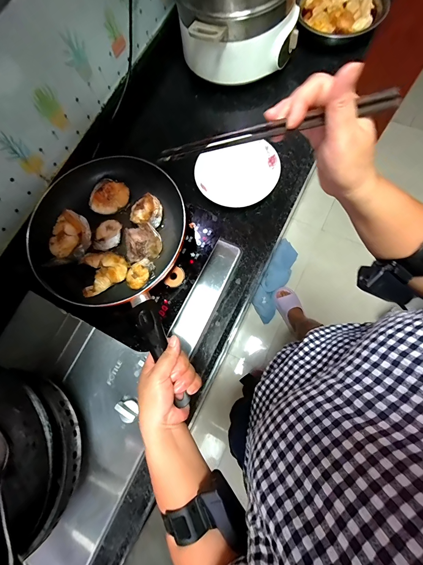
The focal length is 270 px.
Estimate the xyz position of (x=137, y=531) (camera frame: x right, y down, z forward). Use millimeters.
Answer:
(-136, 455, 491)

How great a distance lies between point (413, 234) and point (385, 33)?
4.326 ft

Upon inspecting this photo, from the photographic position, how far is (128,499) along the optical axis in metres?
0.50

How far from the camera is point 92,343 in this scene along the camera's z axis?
0.58 metres

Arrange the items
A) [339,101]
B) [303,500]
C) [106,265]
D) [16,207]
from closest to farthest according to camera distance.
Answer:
[303,500], [339,101], [106,265], [16,207]

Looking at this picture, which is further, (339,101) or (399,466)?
(339,101)

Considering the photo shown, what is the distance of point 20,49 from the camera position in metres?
0.49

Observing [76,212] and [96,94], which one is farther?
[96,94]

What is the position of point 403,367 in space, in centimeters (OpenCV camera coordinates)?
(15.6, 7.0, 21.9)

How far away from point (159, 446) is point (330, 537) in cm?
20.6

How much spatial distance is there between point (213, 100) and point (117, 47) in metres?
0.26

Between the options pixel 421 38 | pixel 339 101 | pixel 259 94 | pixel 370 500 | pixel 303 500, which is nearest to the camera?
pixel 370 500

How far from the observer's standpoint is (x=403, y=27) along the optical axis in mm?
1007

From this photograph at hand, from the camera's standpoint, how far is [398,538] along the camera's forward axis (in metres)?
0.15

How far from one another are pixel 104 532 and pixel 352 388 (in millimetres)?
545

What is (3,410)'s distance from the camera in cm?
48.1

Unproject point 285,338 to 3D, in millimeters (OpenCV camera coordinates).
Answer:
(360, 275, 1304)

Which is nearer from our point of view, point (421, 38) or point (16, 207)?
point (16, 207)

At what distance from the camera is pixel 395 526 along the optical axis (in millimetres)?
152

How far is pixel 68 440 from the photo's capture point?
17.16 inches

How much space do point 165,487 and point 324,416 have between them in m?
0.21

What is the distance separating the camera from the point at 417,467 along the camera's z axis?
6.51 inches

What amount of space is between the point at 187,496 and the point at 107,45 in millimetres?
908
